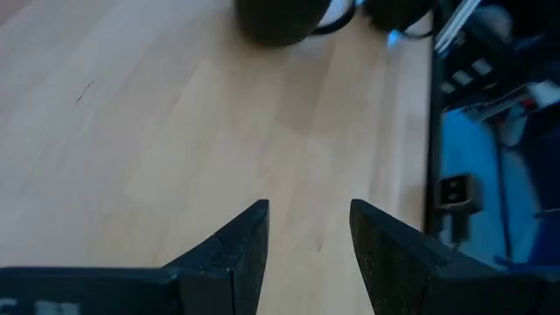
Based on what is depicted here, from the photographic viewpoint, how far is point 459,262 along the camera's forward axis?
0.06 meters

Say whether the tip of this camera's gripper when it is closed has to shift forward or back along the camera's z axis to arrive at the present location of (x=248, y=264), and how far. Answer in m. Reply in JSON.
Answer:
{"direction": "back", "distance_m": 0.038}

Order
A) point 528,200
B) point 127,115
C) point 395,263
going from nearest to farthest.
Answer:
1. point 395,263
2. point 127,115
3. point 528,200

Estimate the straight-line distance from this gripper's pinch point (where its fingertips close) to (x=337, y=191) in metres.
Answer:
0.22

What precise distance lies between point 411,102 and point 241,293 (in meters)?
0.45

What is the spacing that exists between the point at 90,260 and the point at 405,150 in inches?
14.90

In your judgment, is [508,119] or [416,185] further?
[508,119]

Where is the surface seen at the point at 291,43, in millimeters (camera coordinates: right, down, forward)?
(11, -138, 332)

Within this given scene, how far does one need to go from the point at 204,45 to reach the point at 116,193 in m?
0.18

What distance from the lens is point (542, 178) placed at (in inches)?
84.92

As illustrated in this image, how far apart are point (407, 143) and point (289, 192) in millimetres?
214

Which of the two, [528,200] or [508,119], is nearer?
[528,200]

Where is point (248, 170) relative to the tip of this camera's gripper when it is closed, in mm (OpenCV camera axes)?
(-43, -10, 170)

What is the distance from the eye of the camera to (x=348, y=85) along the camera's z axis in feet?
1.28

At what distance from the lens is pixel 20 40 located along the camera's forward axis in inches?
8.95

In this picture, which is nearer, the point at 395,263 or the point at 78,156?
the point at 395,263

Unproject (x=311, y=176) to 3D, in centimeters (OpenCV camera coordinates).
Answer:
(3.2, 1.7, 31.1)

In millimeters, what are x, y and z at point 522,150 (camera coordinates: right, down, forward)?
(2012, -82, 2343)

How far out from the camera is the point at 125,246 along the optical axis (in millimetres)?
213

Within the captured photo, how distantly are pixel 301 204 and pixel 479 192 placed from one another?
0.750ft

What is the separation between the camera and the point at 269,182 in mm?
285

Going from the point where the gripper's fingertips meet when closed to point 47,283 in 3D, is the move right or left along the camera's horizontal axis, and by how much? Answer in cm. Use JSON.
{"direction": "left", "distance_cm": 4.0}

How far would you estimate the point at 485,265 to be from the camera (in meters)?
0.06

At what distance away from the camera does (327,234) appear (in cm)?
29.6

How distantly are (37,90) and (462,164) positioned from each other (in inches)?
86.85

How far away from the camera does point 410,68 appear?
478 millimetres

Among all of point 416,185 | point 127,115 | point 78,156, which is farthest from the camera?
point 416,185
